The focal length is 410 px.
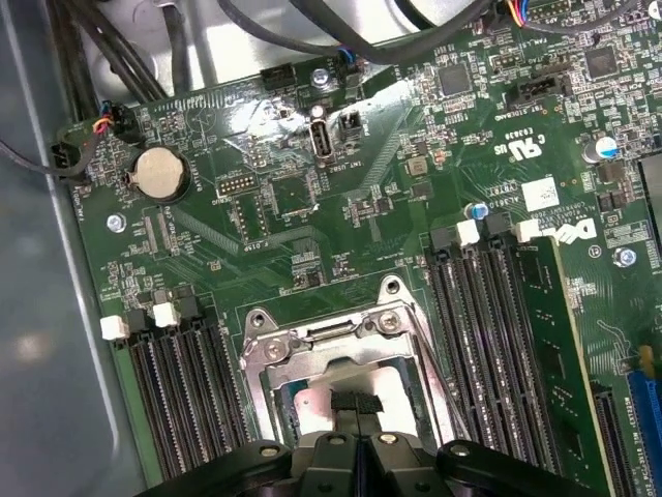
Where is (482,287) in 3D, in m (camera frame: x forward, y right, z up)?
(0.163, 0.061, -0.013)

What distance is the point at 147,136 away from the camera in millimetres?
167

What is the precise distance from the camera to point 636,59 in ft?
0.532

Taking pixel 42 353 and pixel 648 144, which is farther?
pixel 648 144

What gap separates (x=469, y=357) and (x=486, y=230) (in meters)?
0.053

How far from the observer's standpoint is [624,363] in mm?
165

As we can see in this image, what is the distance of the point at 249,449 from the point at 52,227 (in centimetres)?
11.7

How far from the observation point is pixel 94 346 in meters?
0.162

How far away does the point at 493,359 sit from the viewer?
6.46 inches

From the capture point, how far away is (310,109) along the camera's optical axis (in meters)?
0.165

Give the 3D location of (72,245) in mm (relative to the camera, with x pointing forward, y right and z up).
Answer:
(164, -104, 3)

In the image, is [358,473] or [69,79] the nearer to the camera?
[358,473]

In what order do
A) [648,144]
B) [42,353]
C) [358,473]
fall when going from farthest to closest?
1. [648,144]
2. [42,353]
3. [358,473]

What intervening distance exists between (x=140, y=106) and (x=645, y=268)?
8.51 inches

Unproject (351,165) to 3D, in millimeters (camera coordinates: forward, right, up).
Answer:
(165, 9, 36)

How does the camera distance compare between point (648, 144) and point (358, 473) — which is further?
point (648, 144)

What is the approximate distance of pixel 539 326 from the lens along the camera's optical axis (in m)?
0.153

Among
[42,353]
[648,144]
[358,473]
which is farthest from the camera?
[648,144]

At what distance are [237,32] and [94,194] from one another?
0.093m

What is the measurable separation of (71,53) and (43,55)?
0.011 metres

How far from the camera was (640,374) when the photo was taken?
0.159m

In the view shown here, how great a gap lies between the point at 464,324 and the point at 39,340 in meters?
0.155

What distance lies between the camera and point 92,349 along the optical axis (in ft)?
0.529
